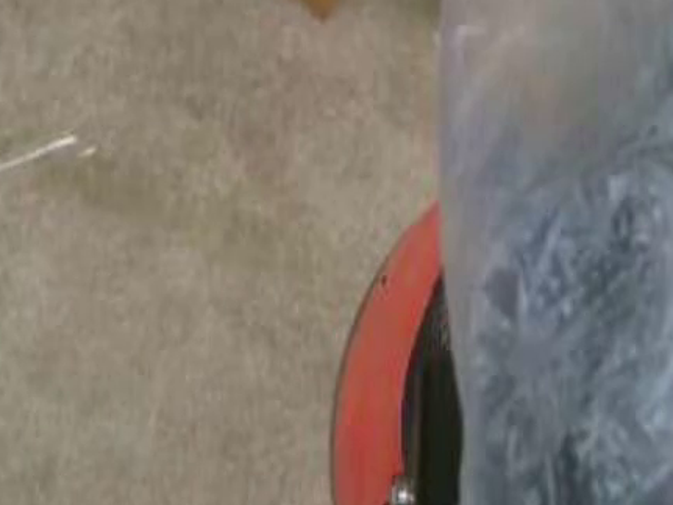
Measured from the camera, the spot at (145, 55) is 683 mm away.
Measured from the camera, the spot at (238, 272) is 592 mm away.
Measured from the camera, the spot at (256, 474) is 515 mm away.
